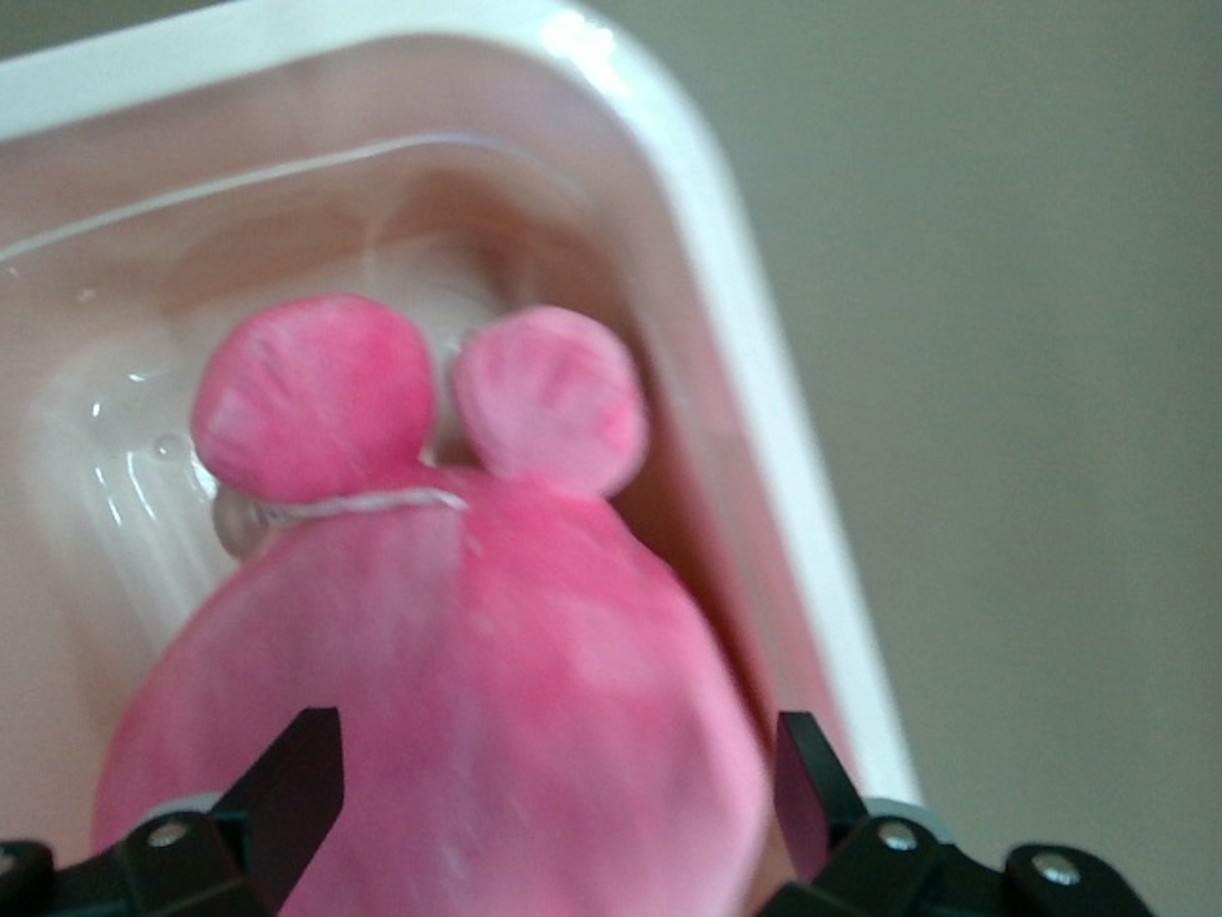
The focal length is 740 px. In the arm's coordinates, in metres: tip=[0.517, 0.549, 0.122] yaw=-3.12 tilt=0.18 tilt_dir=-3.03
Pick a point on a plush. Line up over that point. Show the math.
Plush: at (554, 759)
Spot straight below the gripper: (558, 697)
Error right in the picture: about -0.001 m
Error up in the picture: about -0.013 m
Picture right, in the arm's axes = (cos(yaw), sin(yaw)) = (cos(-3.12), sin(-3.12)) = (-1.000, -0.022)
Picture up, in the arm's axes = (-sin(yaw), cos(yaw)) = (0.022, -1.000)
Move = error right * picture right + error up * picture up = -0.001 * (-1.000, -0.022) + (-0.013) * (0.022, -1.000) = (0.001, 0.013) m
Target = tip + move = (0.517, 0.549) + (0.001, 0.013) = (0.518, 0.562) m
Length of the move = sqrt(0.001^2 + 0.013^2) = 0.013 m
Already lined up (within 0.02 m)? 0.013 < 0.02, so yes
